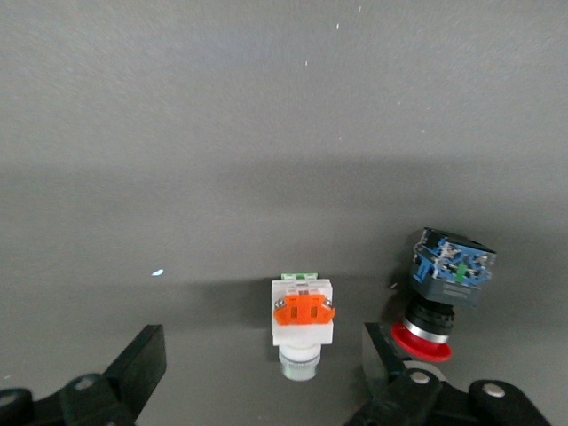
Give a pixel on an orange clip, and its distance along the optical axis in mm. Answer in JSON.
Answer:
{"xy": [303, 310], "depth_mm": 201}

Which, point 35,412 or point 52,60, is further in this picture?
point 52,60

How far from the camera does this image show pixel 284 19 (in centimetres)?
18.1

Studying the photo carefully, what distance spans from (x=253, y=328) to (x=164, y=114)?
0.484 ft

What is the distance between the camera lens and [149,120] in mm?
191

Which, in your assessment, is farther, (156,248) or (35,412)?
(156,248)

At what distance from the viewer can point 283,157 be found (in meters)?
0.202

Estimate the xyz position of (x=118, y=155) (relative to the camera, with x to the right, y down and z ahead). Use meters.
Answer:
(-0.096, -0.035, 0.196)

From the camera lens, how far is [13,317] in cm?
22.2

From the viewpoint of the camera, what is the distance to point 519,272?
0.777 ft

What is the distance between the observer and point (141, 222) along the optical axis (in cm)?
20.8

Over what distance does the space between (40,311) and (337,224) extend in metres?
0.200

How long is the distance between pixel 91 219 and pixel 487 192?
246mm

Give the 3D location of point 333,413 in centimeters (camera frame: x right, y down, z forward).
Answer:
(3.6, 15.1, 26.3)

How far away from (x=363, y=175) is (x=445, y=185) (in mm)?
54

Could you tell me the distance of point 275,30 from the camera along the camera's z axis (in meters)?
0.182

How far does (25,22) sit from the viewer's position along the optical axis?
17.4 cm
